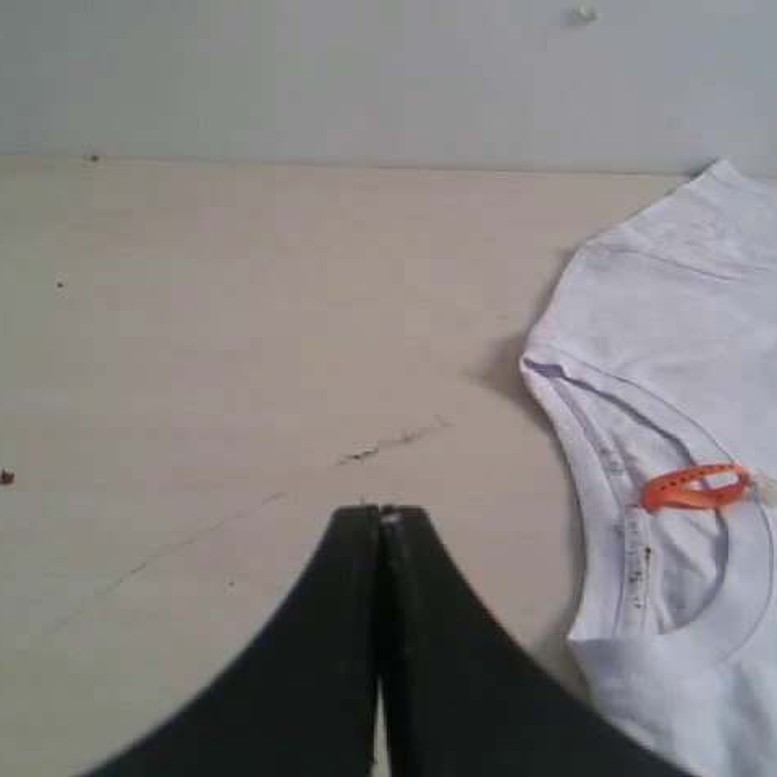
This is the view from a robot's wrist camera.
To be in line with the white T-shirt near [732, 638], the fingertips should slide 13.4 centimeters right.
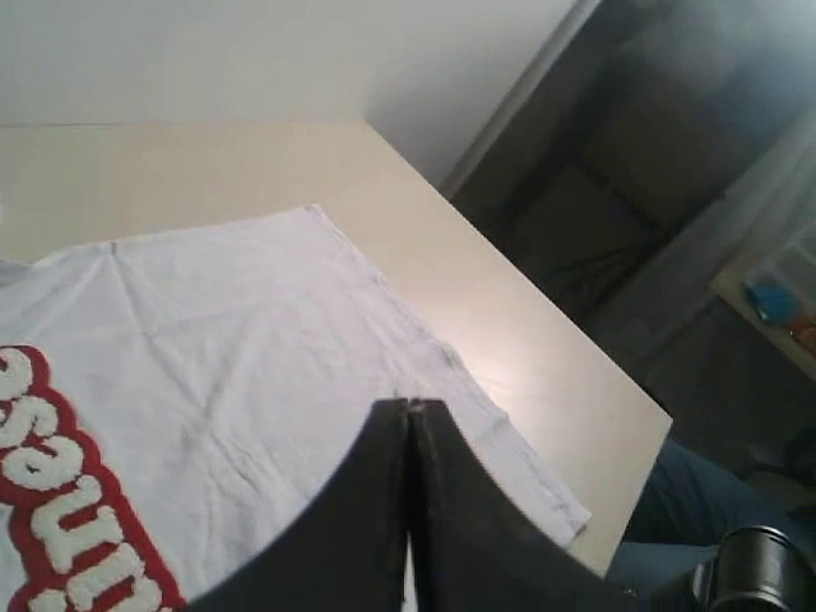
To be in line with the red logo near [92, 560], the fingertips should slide 19.2 centimeters left.
